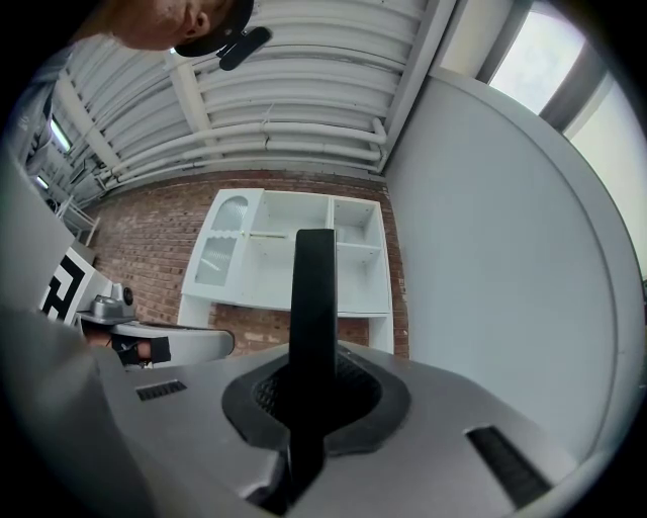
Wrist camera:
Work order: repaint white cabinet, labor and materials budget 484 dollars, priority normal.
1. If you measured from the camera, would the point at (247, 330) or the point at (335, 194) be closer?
The point at (247, 330).
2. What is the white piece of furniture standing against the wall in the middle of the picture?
It is a white cabinet with open compartments and a door on its left side.
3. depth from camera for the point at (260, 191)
~803 millimeters.
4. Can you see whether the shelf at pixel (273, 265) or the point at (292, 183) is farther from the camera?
The point at (292, 183).
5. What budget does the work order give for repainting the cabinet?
484 dollars
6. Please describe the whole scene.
A wide, rounded view shows an indoor space with a brick wall and a white ceiling crossed by pipes. A white cabinet with an open door stands by the bricks, and a pale partition runs along the right side. Grey equipment with a black upright part fills the foreground, and part of a person in a dark cap shows at the top left.
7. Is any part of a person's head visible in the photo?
Yes, part of a person's head wearing a dark cap is visible at the top left.
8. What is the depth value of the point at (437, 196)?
~755 millimeters.
